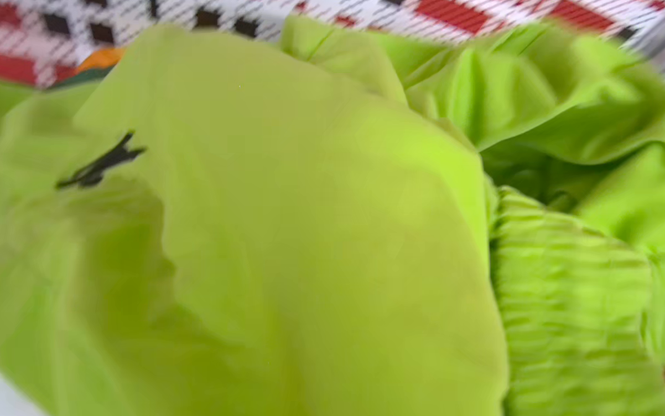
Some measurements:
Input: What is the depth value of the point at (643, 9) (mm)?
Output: Roughly 343 millimeters from the viewpoint.
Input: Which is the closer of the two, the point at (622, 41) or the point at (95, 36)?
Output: Pretty sure it's the point at (95, 36).
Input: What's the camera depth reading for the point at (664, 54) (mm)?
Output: Approximately 358 millimeters.
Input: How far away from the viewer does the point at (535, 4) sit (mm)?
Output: 331 millimeters.
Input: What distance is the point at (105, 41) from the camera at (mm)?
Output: Looks like 326 millimeters.
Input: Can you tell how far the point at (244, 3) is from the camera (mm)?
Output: Roughly 310 millimeters.
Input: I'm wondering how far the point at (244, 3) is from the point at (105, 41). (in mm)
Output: The distance is about 122 millimeters.
